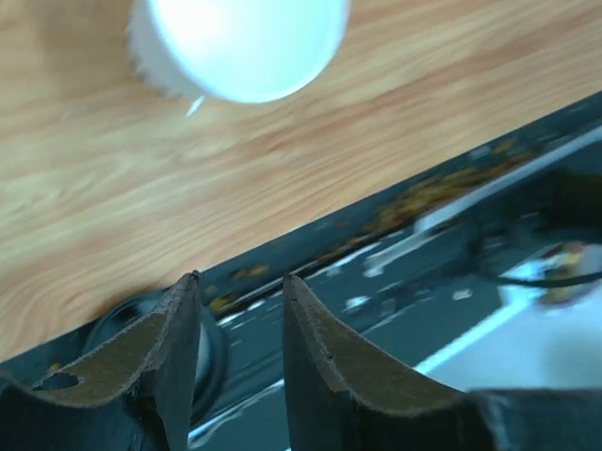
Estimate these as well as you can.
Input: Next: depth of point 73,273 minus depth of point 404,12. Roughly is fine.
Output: -4 inches.
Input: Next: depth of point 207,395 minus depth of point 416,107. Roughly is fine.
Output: -3 inches.
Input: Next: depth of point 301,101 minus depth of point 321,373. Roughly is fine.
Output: 11 inches.
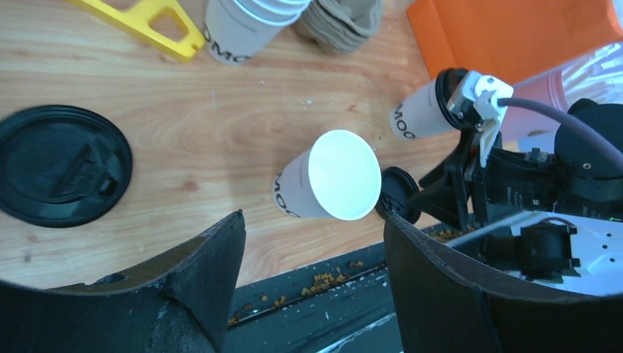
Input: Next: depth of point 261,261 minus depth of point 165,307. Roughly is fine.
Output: 11 inches.
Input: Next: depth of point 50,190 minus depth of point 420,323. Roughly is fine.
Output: 5 inches.
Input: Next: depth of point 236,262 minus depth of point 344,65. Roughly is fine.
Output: -14 inches.
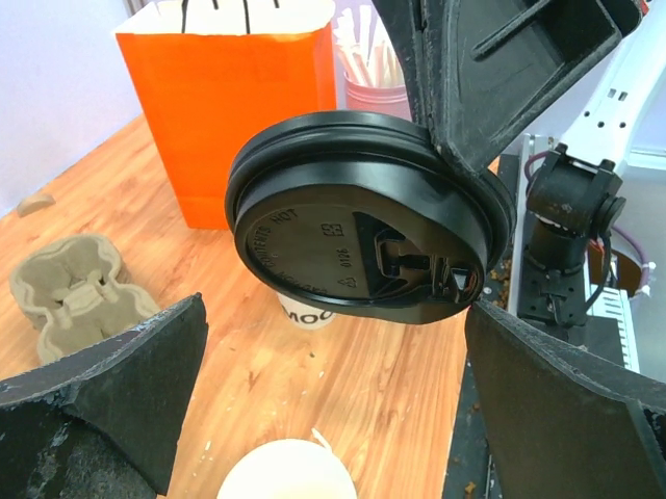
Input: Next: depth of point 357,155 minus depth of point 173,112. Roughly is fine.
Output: -16 inches.
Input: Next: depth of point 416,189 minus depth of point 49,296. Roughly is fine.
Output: -15 inches.
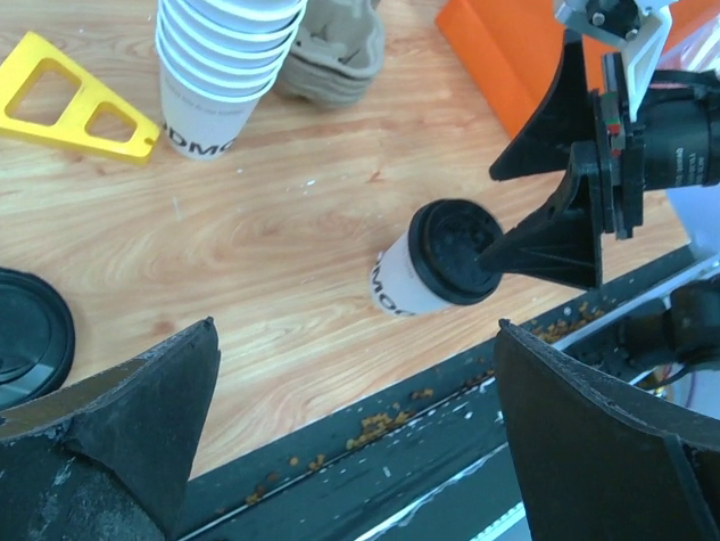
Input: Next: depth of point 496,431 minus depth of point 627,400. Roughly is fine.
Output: 16 inches.
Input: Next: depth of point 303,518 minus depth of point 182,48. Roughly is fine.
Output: 3 inches.
